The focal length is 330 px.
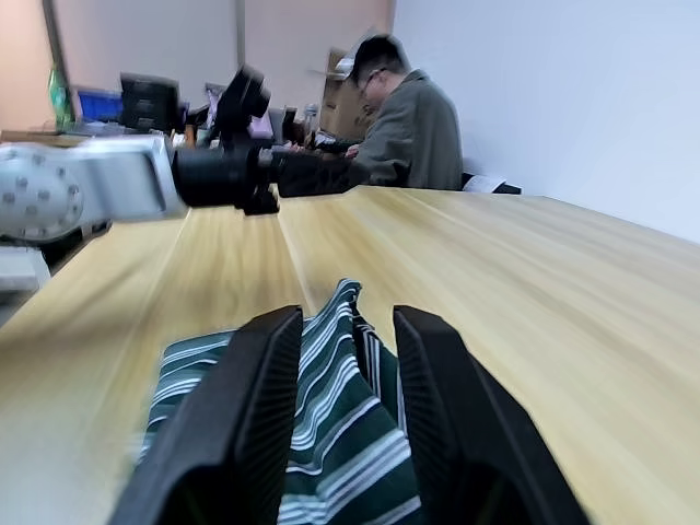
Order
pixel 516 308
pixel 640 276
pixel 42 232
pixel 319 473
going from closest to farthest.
1. pixel 319 473
2. pixel 42 232
3. pixel 516 308
4. pixel 640 276

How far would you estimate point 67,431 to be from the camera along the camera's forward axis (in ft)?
0.587

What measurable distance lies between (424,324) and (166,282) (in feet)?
1.024

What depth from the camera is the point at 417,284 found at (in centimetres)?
36.9

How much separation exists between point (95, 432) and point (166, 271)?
0.194 meters

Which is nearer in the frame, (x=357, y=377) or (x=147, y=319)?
(x=357, y=377)

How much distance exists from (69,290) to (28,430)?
0.162 m

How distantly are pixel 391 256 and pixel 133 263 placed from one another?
29.7cm

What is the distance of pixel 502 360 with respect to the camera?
0.871 feet

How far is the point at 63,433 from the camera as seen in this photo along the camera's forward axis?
0.177 meters

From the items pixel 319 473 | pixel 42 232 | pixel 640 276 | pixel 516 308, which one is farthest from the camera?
pixel 640 276

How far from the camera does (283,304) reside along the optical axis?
0.304 metres

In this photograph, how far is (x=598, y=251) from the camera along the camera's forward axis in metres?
0.541

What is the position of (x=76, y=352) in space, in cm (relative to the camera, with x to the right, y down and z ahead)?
(-19.1, 4.9, 23.0)

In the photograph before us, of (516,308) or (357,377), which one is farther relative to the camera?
(516,308)

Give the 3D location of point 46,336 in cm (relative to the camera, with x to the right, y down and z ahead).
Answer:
(-22.3, 4.0, 24.2)

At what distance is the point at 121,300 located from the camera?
291 mm

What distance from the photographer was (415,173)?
1.029 meters

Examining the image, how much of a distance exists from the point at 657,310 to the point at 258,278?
0.447 m

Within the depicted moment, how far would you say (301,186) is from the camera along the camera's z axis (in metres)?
0.310

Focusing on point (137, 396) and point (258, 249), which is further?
point (258, 249)

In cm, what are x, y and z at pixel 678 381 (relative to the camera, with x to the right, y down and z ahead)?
(26.7, 8.1, 26.7)

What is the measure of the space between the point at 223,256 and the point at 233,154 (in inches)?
5.79
